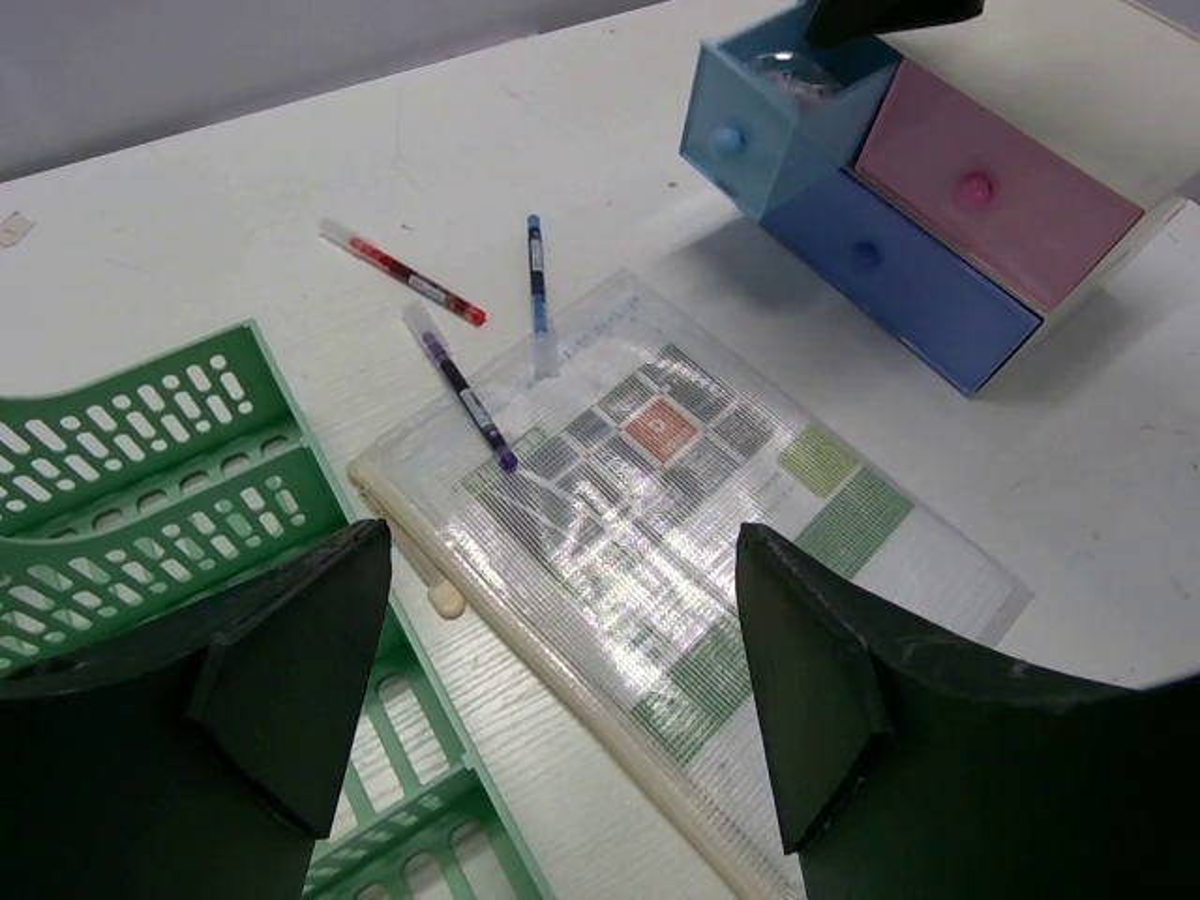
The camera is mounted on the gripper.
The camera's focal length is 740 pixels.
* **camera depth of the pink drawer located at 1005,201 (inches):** 16
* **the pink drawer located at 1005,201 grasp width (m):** 0.07
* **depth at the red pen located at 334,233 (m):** 0.52
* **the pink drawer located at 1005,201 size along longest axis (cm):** 15
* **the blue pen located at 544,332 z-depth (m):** 0.48
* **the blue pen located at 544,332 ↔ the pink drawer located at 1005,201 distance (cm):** 28
